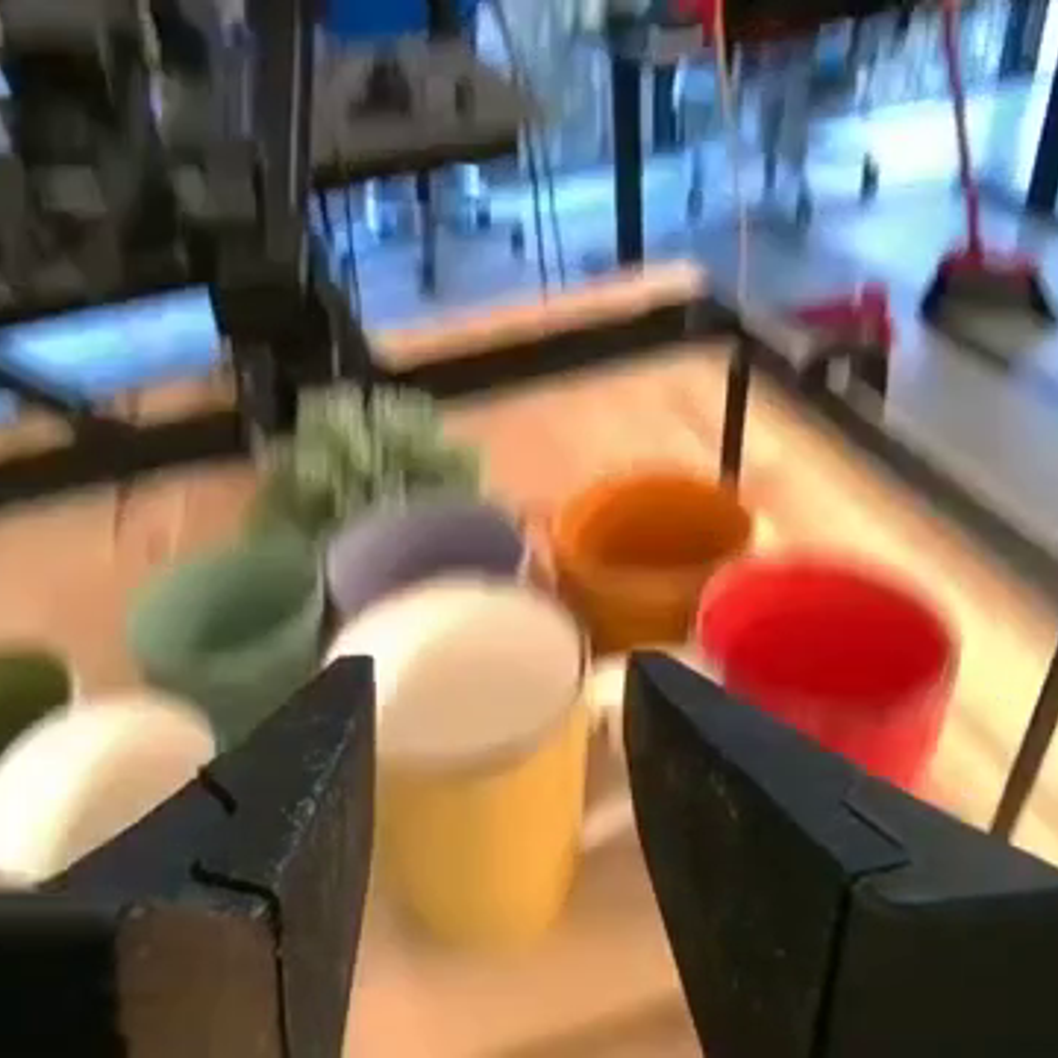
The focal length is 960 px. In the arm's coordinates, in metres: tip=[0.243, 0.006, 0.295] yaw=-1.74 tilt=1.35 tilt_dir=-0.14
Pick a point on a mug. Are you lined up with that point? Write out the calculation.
Mug: at (471, 645)
Going straight down, the gripper lands: below the image
Error right in the image ≈ -0.013 m
Error up in the image ≈ 0.188 m
Image right, in the arm's axes = (cos(yaw), sin(yaw)) = (cos(-1.74), sin(-1.74)) = (-0.168, -0.986)
Image up, in the arm's axes = (-sin(yaw), cos(yaw)) = (0.986, -0.168)
Move = error right × image right + error up × image up = -0.013 × (-0.168, -0.986) + 0.188 × (0.986, -0.168) = (0.188, -0.019) m
Target = tip + move = (0.243, 0.006) + (0.188, -0.019) = (0.431, -0.013) m
Length of the move = √(0.188² + (-0.019)²) = 0.189 m
Lined up (within 0.02 m)? 0.189 ≥ 0.02, so no
